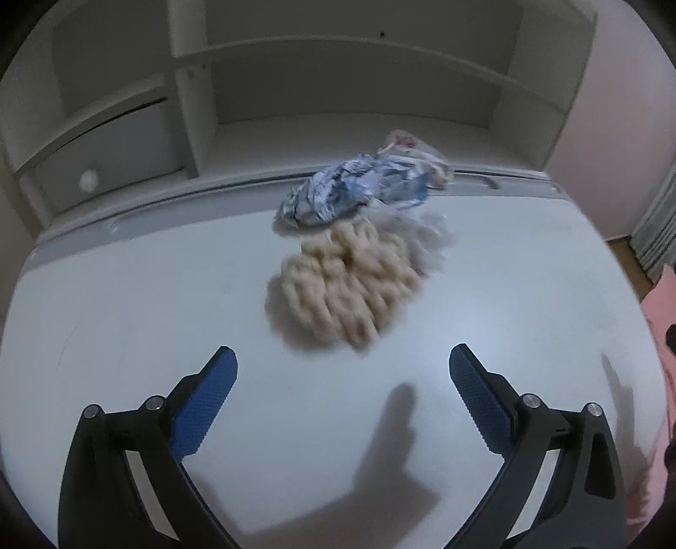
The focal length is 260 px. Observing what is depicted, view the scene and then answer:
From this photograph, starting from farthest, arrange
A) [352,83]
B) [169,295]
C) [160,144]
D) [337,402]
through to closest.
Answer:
[352,83] → [160,144] → [169,295] → [337,402]

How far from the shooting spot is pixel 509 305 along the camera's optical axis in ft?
0.589

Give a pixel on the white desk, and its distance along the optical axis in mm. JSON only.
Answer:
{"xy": [169, 296], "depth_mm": 162}

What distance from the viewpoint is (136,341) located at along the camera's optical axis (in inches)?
5.49

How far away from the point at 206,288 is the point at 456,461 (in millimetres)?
199

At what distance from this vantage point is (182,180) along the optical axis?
23.3cm

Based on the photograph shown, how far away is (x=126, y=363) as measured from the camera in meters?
0.129

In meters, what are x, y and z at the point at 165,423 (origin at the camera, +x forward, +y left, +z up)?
(0.058, 0.053, -0.046)

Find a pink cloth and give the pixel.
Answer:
(664, 304)

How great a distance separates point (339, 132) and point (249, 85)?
147mm

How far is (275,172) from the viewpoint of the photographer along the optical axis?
24.7 centimetres

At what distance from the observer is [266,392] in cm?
13.5

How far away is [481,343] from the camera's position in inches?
6.31

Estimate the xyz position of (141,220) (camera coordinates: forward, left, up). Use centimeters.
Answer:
(20.3, 19.6, 5.4)

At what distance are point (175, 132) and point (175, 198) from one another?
0.068 metres

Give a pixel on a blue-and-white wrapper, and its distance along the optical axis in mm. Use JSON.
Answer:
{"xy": [352, 193], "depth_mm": 200}

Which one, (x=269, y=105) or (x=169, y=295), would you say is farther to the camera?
(x=269, y=105)

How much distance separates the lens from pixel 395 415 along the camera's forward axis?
0.132 metres

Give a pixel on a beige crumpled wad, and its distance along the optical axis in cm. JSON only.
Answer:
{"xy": [348, 287], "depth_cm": 15.8}

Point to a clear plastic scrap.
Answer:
(412, 146)

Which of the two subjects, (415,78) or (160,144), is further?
(415,78)
